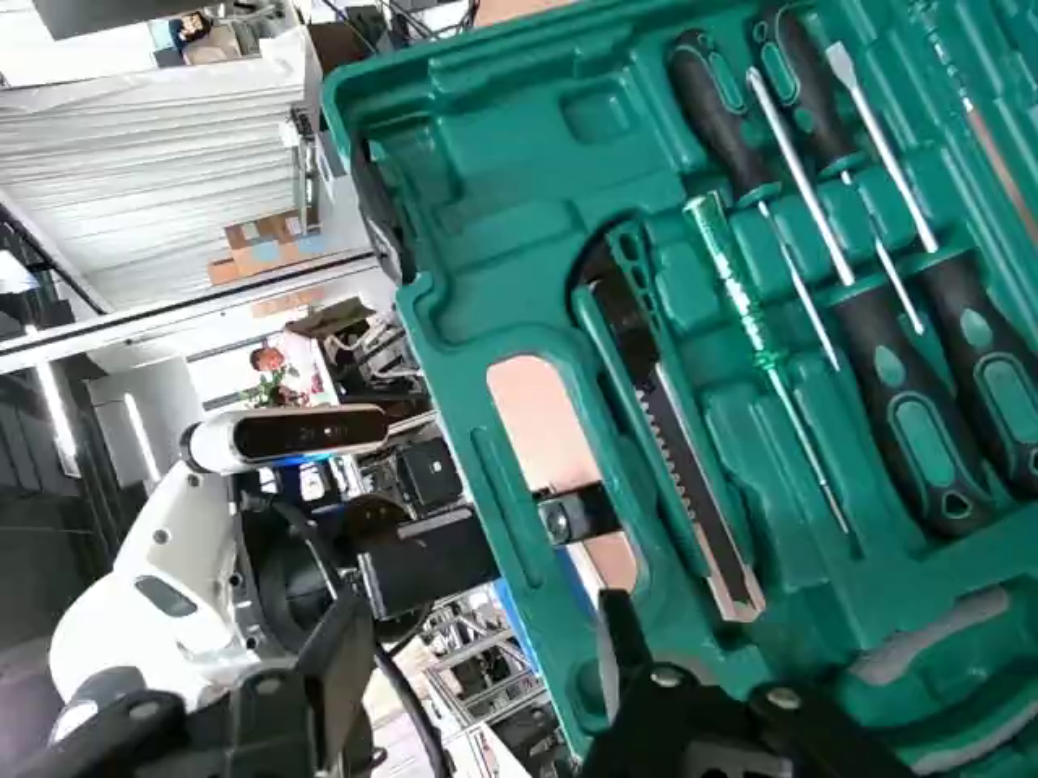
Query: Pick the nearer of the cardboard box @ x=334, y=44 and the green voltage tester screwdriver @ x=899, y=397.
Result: The green voltage tester screwdriver
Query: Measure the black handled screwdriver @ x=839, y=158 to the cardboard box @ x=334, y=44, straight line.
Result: 101 cm
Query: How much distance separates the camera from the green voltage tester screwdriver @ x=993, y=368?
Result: 23 cm
